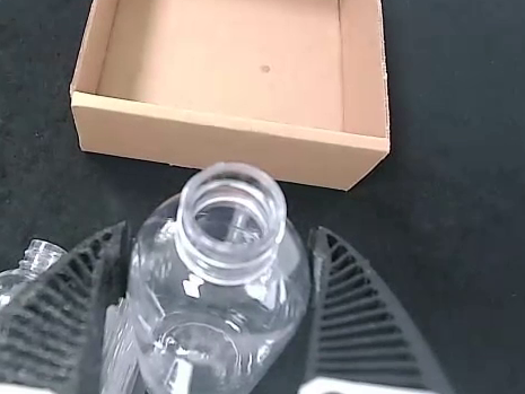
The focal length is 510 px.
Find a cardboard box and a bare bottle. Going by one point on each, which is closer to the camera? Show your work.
Cardboard box: at (233, 47), depth ≈ 31.3 cm
Bare bottle: at (42, 254), depth ≈ 23.4 cm
Depths: 23.4 < 31.3
Answer: bare bottle
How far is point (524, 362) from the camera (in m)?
0.26
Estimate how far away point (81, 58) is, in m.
0.24
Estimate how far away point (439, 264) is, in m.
0.27
